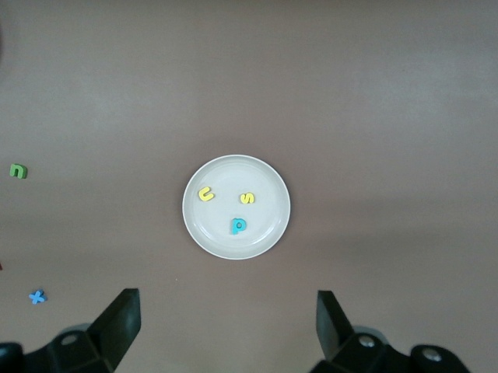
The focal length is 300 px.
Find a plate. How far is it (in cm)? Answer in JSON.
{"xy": [236, 207], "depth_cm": 57.1}
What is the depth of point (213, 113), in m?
0.55
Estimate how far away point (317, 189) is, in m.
0.57
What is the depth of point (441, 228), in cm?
58.6
